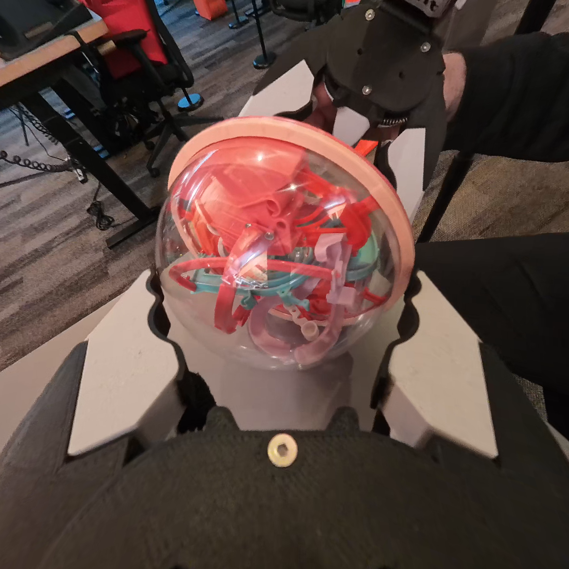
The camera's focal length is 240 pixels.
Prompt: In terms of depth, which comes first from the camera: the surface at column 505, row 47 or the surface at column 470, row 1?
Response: the surface at column 505, row 47

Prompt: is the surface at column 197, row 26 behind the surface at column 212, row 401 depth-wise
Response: yes

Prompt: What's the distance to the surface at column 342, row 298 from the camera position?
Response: 0.115 metres

